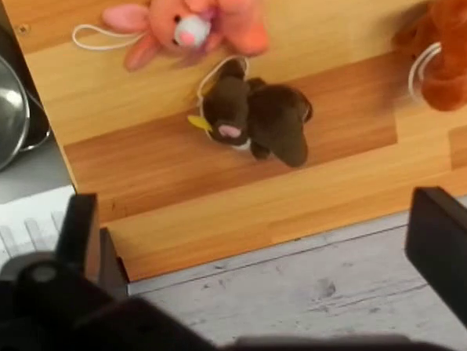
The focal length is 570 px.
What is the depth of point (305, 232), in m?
0.379
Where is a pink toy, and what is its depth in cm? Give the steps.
Pixel: (196, 17)
Endpoints: (119, 31), (261, 10)
Span in the image = √((261 − 119)² + (31 − 10)²) = 144 px
True span ≈ 7.9 cm
Distance from the camera = focal length × true span / span in the image = 570 × 7.9 / 144 = 31.3 cm
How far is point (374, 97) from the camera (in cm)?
34.6
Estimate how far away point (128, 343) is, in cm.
8.5
